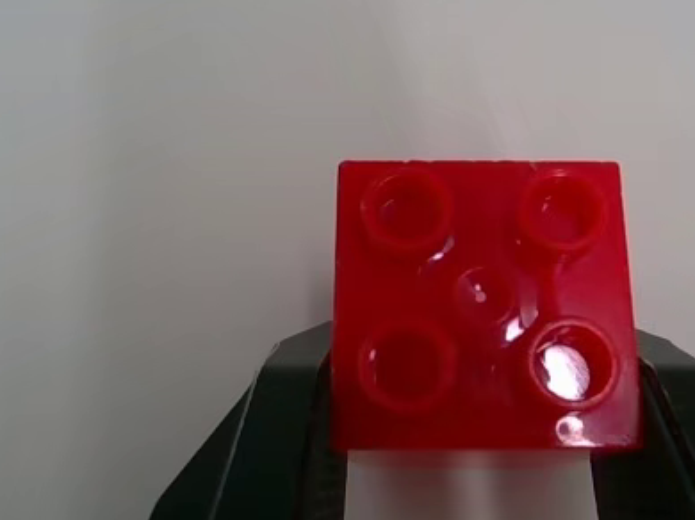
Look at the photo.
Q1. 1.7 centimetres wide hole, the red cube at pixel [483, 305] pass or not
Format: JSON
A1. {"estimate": false}

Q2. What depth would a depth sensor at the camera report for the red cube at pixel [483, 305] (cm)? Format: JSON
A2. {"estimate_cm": 7.5}

